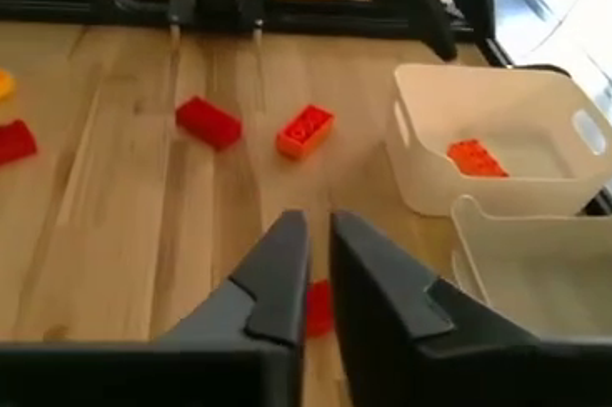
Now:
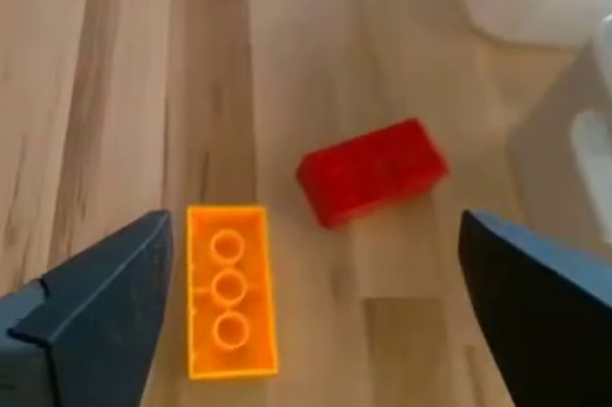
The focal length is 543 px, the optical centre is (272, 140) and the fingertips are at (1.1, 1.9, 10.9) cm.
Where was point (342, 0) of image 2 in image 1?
[320, 197]
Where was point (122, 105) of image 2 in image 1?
[185, 271]
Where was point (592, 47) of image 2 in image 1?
[451, 216]
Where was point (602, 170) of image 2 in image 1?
[469, 285]
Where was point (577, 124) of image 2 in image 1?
[453, 259]
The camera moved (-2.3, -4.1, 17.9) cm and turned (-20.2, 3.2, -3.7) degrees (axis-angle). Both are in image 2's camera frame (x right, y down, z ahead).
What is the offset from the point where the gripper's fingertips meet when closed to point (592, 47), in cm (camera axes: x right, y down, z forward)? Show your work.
Same point in image 1: (451, 216)
Lens distortion: small
With the camera's turn undone = (451, 216) rotated by (20.2, -3.2, 3.7) degrees = (420, 33)
Shift in x = 420 − 592 = -172 px
Pixels from centre = 420 − 272 = 148 px
Depth = (focal length × move right − pixels from centre × move ahead) ÷ shift = (543 × (-2.3) − 148 × 17.9) ÷ (-172) = (-1248.9 − 2649.2) ÷ (-172) = -3898.1 ÷ (-172) = 22.7 cm
Right of the camera = (x − centre x) × depth ÷ focal length = (592 − 272) × 22.7 ÷ 543 = 13.4 cm
Down from the camera = (y − centre y) × depth ÷ focal length = (47 − 140) × 22.7 ÷ 543 = -3.9 cm
Offset = (right, down, depth) − fingertips = (13.4, -3.9, 22.7) − (1.1, 1.9, 10.9) = (12.3, -5.8, 11.8) cm
Between the fingers? no
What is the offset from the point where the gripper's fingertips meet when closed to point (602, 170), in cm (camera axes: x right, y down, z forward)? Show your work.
Same point in image 1: (469, 285)
Lens distortion: small
With the camera's turn undone = (469, 285) rotated by (20.2, -3.2, 3.7) degrees = (426, 100)
Shift in x = 426 − 602 = -176 px
Pixels from centre = 426 − 272 = 154 px
Depth = (focal length × move right − pixels from centre × move ahead) ÷ shift = (543 × (-2.3) − 154 × 17.9) ÷ (-176) = (-1248.9 − 2756.6) ÷ (-176) = -4005.5 ÷ (-176) = 22.8 cm
Right of the camera = (x − centre x) × depth ÷ focal length = (602 − 272) × 22.8 ÷ 543 = 13.9 cm
Down from the camera = (y − centre y) × depth ÷ focal length = (170 − 140) × 22.8 ÷ 543 = 1.3 cm
Offset = (right, down, depth) − fingertips = (13.9, 1.3, 22.8) − (1.1, 1.9, 10.9) = (12.8, -0.6, 11.9) cm
Between the fingers? no
